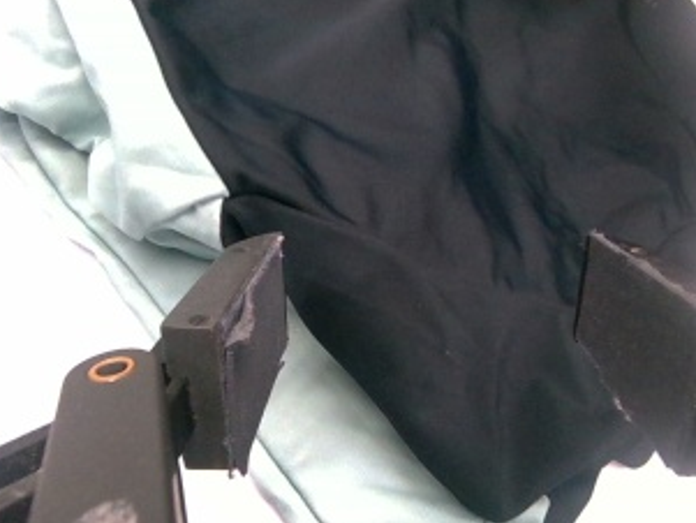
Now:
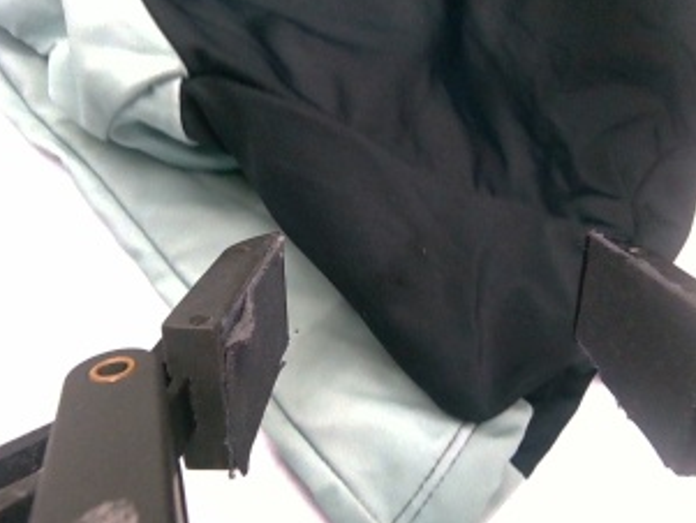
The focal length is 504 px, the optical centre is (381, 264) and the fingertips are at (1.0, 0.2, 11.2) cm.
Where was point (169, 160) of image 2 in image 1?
[200, 255]
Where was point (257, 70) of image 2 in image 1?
[293, 187]
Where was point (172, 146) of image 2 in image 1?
[206, 249]
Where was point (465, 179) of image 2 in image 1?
[485, 275]
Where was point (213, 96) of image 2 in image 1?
[252, 214]
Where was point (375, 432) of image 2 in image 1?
out of view
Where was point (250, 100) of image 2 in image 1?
[288, 218]
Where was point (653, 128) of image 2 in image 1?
[659, 208]
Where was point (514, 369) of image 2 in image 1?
[534, 464]
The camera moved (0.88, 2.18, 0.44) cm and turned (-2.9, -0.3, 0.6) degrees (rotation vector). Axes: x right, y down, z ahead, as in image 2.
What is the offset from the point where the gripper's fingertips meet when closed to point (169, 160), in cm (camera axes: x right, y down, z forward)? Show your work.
Match in image 1: (200, 255)
Lens distortion: small
Corrected for the turn = (200, 255) rotated by (2.9, 0.3, -0.6) degrees = (202, 231)
Shift in y = 231 − 160 = 71 px
Pixels from centre = 231 − 264 = -33 px
Depth = (focal length × move down − pixels from centre × move ahead) / shift = (504 × 2.18 − (-33) × 0.44) / 71 = (1098.72 − (-14.52)) / 71 = 1113.24 / 71 = 15.7 cm
Right of the camera = (x − centre x) × depth / focal length = (169 − 381) × 15.7 / 504 = -6.6 cm
Down from the camera = (y − centre y) × depth / focal length = (160 − 264) × 15.7 / 504 = -3.2 cm
From the fingertips = (right, down, depth) − fingertips = (-6.6, -3.2, 15.7) − (1.0, 0.2, 11.2) = (-7.6, -3.4, 4.5) cm
Between the fingers? no
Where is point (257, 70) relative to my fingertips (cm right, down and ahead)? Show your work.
Match in image 1: (293, 187)
Lens distortion: small
Corrected for the turn = (293, 187) rotated by (2.9, 0.3, -0.6) degrees = (294, 162)
Shift in y = 162 − 70 = 92 px
Pixels from centre = 162 − 264 = -102 px
Depth = (focal length × move down − pixels from centre × move ahead) / shift = (504 × 2.18 − (-102) × 0.44) / 92 = (1098.72 − (-44.88)) / 92 = 1143.6 / 92 = 12.4 cm
Right of the camera = (x − centre x) × depth / focal length = (257 − 381) × 12.4 / 504 = -3.1 cm
Down from the camera = (y − centre y) × depth / focal length = (70 − 264) × 12.4 / 504 = -4.8 cm
From the fingertips = (right, down, depth) − fingertips = (-3.1, -4.8, 12.4) − (1.0, 0.2, 11.2) = (-4.1, -5.0, 1.2) cm
Between the fingers? no
